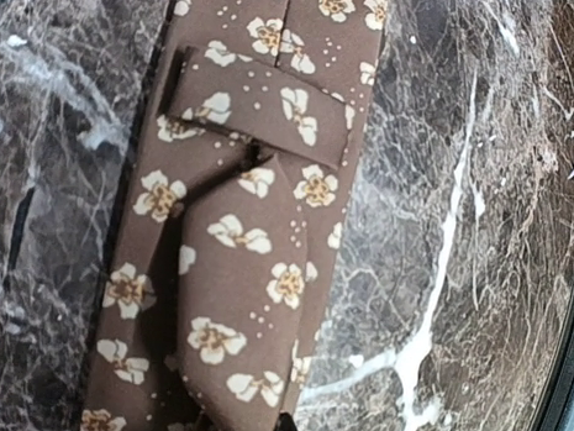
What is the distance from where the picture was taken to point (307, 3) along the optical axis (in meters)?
0.100

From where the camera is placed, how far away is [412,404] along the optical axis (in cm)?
12.7

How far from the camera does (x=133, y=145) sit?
0.084 meters

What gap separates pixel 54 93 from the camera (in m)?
0.075

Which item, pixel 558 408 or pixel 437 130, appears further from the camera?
pixel 558 408

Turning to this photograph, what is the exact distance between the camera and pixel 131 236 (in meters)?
0.081

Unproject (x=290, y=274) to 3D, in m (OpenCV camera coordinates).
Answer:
(0.001, 0.012, 0.087)

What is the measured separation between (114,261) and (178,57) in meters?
0.045

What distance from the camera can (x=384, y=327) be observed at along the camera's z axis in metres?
0.119

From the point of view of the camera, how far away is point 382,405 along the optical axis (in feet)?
0.394

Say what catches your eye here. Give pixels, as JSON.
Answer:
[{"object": "tie", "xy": [236, 267]}]

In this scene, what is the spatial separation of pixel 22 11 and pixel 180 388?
0.089 meters

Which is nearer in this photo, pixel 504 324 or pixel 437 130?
pixel 437 130

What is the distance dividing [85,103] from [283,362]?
0.219 ft

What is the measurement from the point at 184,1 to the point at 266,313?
0.232 ft

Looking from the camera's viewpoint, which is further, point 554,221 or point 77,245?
point 554,221

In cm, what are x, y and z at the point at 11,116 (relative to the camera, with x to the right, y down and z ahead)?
(-5.5, -2.0, 7.1)

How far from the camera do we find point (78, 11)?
77mm
